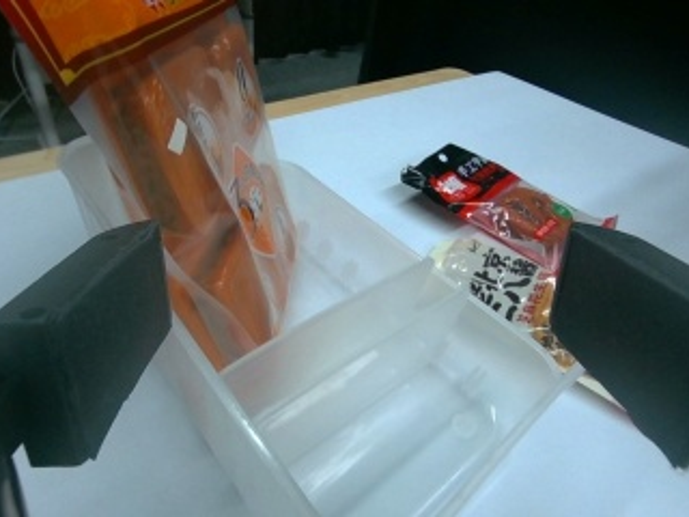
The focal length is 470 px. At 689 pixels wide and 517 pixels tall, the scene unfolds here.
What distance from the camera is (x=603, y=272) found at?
0.085m

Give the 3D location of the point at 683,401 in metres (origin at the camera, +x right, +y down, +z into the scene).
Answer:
(0.051, 0.021, 0.071)

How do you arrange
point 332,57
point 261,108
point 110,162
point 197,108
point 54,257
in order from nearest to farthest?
point 110,162 → point 197,108 → point 261,108 → point 54,257 → point 332,57

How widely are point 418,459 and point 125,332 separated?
183mm

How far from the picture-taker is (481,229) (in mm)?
363

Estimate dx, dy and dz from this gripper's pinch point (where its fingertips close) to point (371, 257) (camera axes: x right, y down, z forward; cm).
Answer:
(0.9, -0.3, 16.7)

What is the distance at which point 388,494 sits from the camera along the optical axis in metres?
0.210

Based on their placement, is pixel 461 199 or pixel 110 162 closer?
pixel 110 162

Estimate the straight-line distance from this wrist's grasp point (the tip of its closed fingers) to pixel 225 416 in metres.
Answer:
0.070

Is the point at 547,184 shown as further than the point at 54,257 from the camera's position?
Yes

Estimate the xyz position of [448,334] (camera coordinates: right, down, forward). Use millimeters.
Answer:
(55, 41, 251)

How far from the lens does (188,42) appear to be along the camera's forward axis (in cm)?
17.0

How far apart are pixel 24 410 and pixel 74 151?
20.1cm

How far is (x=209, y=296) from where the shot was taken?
176mm

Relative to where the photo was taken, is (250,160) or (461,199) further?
(461,199)

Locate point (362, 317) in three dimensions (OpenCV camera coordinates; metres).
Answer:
(0.008, 0.028, 0.221)

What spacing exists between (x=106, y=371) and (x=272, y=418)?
105 millimetres

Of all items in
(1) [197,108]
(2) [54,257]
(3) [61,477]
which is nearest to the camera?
(1) [197,108]

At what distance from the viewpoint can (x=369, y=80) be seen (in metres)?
1.644

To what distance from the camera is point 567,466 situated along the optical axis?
23.2 centimetres

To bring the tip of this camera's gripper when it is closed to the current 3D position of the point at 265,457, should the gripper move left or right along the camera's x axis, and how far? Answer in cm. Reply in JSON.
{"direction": "left", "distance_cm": 2.7}

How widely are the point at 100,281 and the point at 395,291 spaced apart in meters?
0.171

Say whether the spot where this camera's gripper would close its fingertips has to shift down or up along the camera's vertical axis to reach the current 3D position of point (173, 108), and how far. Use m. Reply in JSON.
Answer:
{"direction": "up", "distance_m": 0.051}

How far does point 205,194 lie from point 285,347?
70 millimetres

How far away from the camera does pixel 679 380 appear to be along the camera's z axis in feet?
0.233

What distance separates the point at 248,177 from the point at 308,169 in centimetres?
20.1

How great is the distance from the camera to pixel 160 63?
147 millimetres
